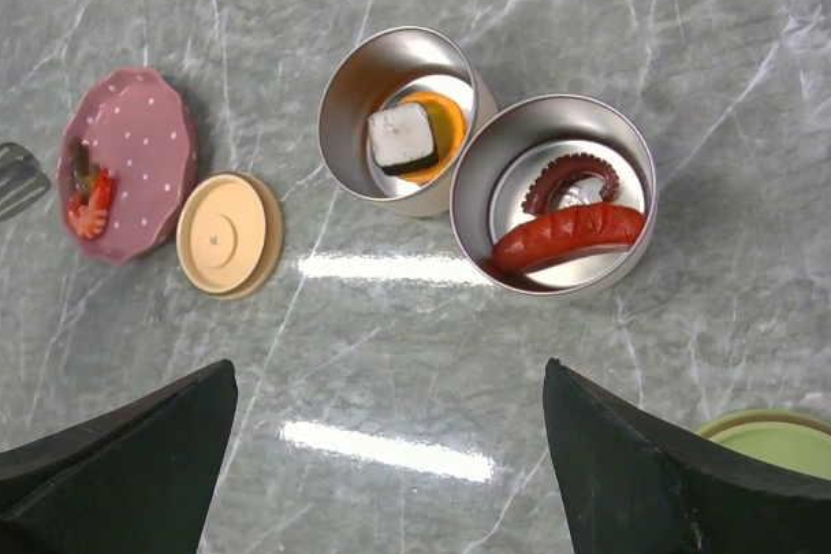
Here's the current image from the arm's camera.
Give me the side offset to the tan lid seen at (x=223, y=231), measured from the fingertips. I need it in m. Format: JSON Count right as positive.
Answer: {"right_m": -0.158}
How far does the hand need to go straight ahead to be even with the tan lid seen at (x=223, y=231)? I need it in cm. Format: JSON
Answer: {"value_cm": 27.5}
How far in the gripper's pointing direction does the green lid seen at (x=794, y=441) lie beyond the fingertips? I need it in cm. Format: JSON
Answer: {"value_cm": 5.2}
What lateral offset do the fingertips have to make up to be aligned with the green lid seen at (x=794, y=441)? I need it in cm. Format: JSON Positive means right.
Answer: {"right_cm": 22.0}
